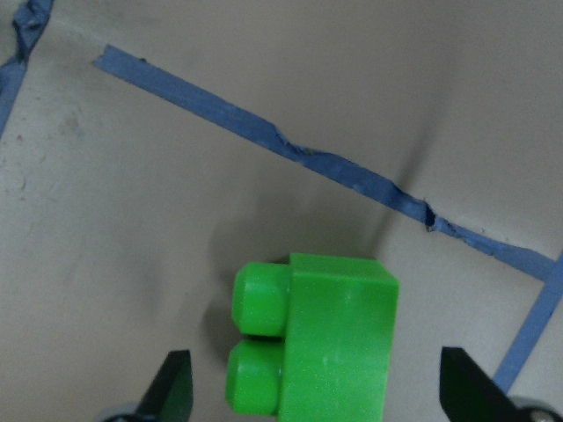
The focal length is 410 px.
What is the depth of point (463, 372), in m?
0.127
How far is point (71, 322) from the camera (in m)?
0.174
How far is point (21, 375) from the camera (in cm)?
17.6
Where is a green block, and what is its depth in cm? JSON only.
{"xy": [323, 309], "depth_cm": 14.0}
